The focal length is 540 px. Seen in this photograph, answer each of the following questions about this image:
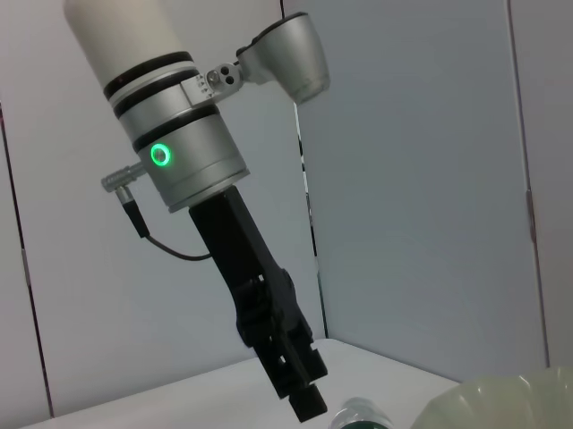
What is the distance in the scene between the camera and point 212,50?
775 mm

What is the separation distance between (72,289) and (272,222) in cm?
29.1

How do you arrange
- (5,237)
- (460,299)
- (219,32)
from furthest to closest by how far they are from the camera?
(219,32), (5,237), (460,299)

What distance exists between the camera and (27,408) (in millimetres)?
678

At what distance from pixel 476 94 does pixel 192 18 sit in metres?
0.43

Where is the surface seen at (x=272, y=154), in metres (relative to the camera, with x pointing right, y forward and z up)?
(-0.030, 0.816, 0.093)

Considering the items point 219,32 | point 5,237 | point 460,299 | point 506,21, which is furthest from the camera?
point 219,32

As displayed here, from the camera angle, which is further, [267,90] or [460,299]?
[267,90]

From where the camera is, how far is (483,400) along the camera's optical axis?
0.45m

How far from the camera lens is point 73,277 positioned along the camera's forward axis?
70.1cm

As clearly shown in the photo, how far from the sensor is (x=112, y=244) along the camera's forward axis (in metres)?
0.72

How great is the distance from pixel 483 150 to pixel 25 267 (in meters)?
0.55

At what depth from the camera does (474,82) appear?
52.6 centimetres

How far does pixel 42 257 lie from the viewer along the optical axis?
684 mm

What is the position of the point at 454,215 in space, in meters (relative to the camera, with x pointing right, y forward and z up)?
(0.172, 0.576, 0.000)

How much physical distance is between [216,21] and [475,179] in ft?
1.46

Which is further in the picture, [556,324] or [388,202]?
[388,202]

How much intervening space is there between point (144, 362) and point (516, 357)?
1.543ft

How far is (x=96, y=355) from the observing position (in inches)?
28.08

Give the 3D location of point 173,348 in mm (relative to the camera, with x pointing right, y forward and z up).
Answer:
(-166, 757, -185)

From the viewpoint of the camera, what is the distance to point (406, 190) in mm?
637

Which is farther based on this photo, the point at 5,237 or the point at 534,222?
the point at 5,237

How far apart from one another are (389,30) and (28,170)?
0.47 m
